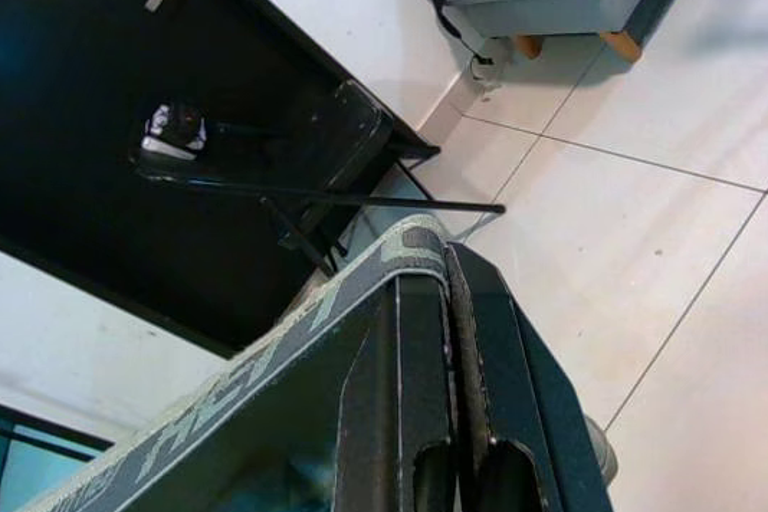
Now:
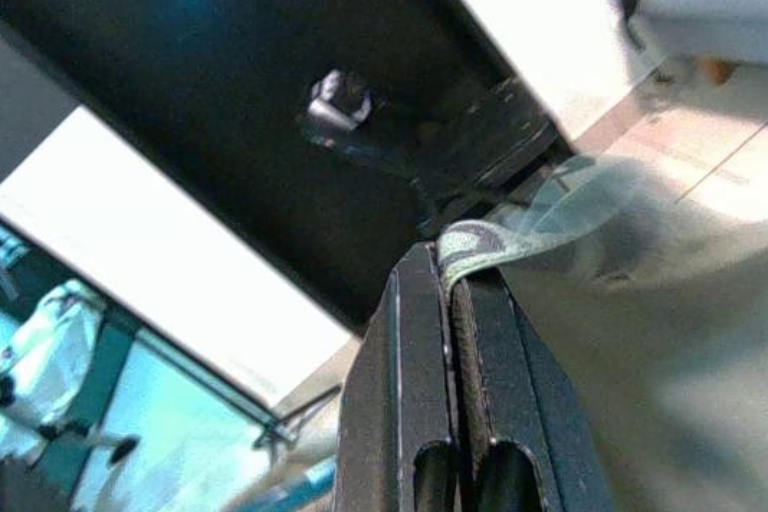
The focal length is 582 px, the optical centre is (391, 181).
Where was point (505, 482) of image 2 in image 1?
on the gripper
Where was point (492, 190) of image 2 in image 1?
[340, 194]
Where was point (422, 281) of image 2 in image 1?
on the gripper
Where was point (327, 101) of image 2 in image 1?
[157, 137]
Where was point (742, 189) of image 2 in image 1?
[565, 147]
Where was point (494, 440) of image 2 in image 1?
on the gripper
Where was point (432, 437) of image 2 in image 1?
on the gripper
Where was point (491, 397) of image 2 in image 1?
on the gripper
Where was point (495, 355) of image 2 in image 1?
on the gripper
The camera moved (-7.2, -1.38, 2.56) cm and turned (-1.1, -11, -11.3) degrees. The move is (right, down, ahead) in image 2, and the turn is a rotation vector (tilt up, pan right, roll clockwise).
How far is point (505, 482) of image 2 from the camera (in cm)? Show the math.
Same point in image 1: it moves with the camera, so can't triangulate
Depth ≈ 6.8 cm
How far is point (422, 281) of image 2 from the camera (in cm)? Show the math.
Same point in image 1: it moves with the camera, so can't triangulate
Depth ≈ 9.3 cm
